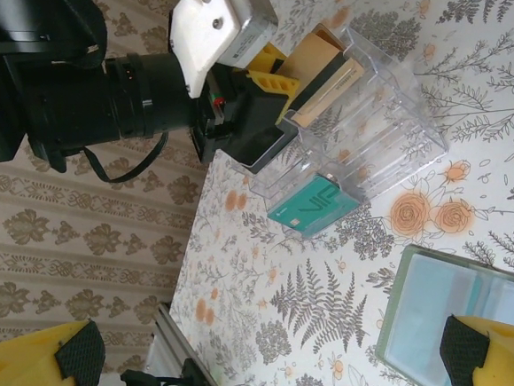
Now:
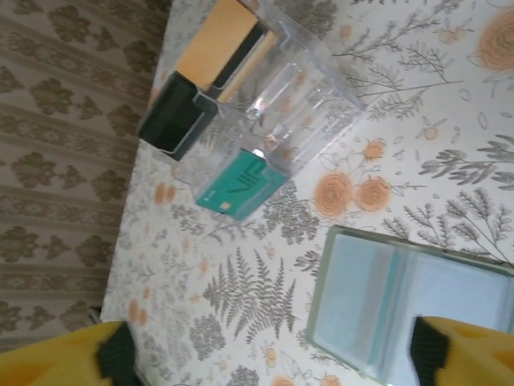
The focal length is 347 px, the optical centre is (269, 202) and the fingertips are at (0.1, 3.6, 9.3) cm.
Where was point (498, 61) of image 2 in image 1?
out of view
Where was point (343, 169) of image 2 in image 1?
[422, 189]
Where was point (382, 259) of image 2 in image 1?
[462, 283]
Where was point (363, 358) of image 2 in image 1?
[438, 382]
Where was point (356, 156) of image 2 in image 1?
[437, 177]
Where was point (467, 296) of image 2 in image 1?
out of view
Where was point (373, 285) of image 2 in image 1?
[451, 308]
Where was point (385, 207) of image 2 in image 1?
[467, 230]
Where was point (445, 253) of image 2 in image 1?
out of view
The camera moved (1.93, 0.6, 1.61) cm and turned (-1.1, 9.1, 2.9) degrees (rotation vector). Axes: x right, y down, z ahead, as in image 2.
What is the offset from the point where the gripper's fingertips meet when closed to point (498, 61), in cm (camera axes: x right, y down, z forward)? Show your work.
Same point in image 1: out of view, so can't triangulate
Depth ≈ 23.3 cm
Right of the camera ≈ 15.6 cm
Down from the camera ≈ -9.6 cm
From the fingertips = (right, down, depth) − fingertips = (15.6, -9.6, 23.3) − (0.1, 3.6, 9.3) = (15.5, -13.2, 14.0) cm
Between the fingers? no
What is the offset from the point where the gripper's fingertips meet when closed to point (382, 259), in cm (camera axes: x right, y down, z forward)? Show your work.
Same point in image 1: (462, 283)
Lens distortion: small, but the shift is too small to rely on once the turn is undone
Depth ≈ 26.1 cm
Right of the camera = (x − centre x) × depth / focal length = (382 − 269) × 26.1 / 347 = 8.5 cm
Down from the camera = (y − centre y) × depth / focal length = (259 − 202) × 26.1 / 347 = 4.3 cm
From the fingertips = (right, down, depth) − fingertips = (8.5, 4.3, 26.1) − (0.1, 3.6, 9.3) = (8.4, 0.7, 16.8) cm
Between the fingers? no
